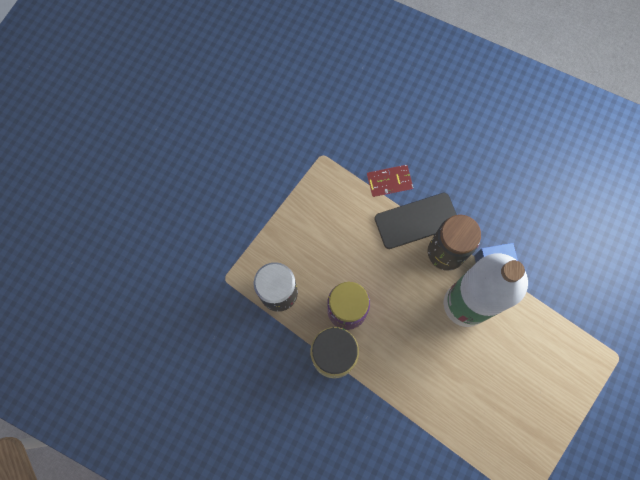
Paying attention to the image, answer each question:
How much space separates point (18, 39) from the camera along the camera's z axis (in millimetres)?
1333

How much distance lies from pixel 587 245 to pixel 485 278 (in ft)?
1.304

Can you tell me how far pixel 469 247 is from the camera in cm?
105.2

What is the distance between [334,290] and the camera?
1.067 metres

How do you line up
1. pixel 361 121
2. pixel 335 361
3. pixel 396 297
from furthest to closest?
pixel 361 121 → pixel 396 297 → pixel 335 361

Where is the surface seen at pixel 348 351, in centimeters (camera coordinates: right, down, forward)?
(4.9, 19.1, 103.4)

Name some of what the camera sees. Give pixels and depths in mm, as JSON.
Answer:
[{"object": "jar", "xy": [334, 352], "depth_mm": 1034}, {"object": "bottle", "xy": [486, 290], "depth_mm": 918}]

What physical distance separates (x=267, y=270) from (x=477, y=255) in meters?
0.409

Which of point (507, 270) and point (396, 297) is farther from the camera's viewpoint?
point (396, 297)

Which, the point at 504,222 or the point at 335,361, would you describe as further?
the point at 504,222

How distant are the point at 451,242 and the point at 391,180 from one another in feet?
0.770

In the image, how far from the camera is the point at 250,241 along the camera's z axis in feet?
3.958

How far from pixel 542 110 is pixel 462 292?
50.3 centimetres

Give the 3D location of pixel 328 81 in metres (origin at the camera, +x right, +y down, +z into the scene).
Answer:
(0.018, -0.340, 1.296)

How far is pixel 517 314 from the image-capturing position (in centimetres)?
116.1

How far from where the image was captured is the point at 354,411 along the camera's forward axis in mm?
1119

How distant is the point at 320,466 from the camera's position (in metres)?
1.095

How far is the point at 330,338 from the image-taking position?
40.96 inches
